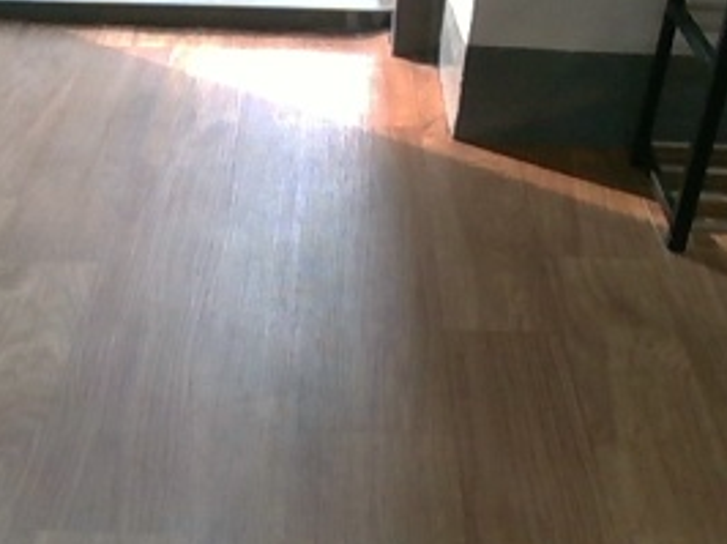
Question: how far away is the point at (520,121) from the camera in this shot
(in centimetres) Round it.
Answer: 130

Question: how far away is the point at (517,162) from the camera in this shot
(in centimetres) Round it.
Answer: 125

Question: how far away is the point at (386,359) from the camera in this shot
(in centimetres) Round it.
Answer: 92

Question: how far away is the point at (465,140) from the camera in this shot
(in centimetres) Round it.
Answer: 130

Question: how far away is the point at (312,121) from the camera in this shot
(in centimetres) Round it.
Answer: 132

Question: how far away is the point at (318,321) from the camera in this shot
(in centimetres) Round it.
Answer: 96

